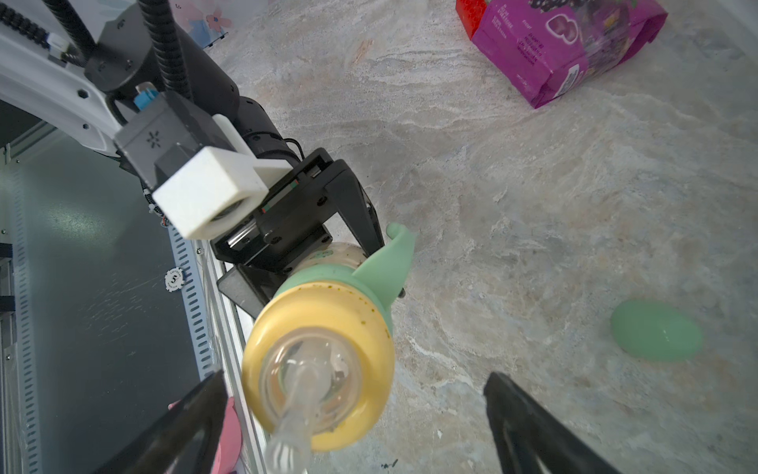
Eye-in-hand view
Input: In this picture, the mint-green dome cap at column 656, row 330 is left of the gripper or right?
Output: right
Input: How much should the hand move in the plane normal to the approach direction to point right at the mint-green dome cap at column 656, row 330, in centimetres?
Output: 29.5 right; 11.0 down
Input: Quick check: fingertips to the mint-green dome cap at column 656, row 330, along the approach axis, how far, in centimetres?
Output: 14.0
